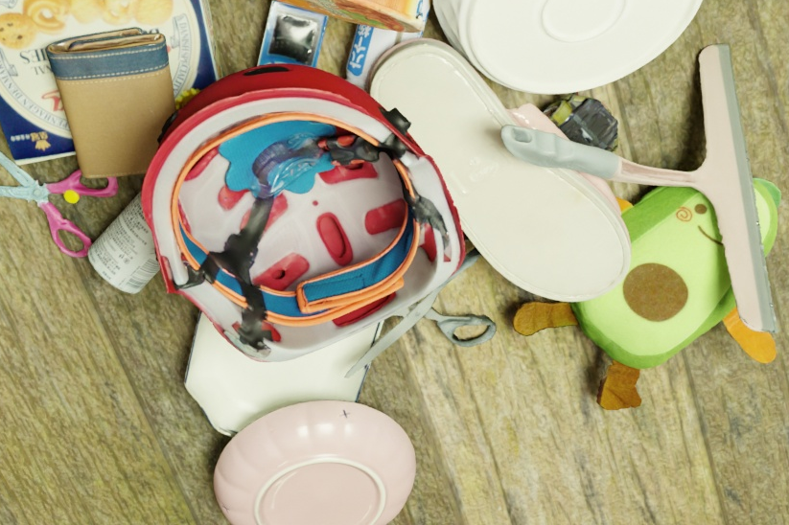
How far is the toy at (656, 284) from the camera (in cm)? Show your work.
Endpoints: (519, 333), (768, 333)
Real size: about 21.7 cm
Size in the image = 768 - 519 = 249 px
Focal length: about 880 px
Depth = focal length * real size / size in the image = 880 * 21.7 / 249 = 76.7 cm
